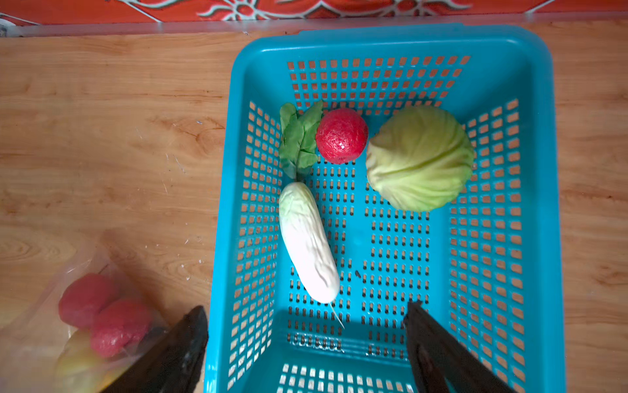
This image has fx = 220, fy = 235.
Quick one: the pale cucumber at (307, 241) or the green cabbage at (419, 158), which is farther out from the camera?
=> The farther one is the pale cucumber.
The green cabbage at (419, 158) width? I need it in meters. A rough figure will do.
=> Somewhere near 0.09 m.
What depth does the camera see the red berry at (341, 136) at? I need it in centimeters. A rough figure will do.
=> 24 cm, roughly.
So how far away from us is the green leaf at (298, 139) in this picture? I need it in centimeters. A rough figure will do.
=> Approximately 26 cm.
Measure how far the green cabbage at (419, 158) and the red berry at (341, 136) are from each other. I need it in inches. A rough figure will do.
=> Roughly 3 in.
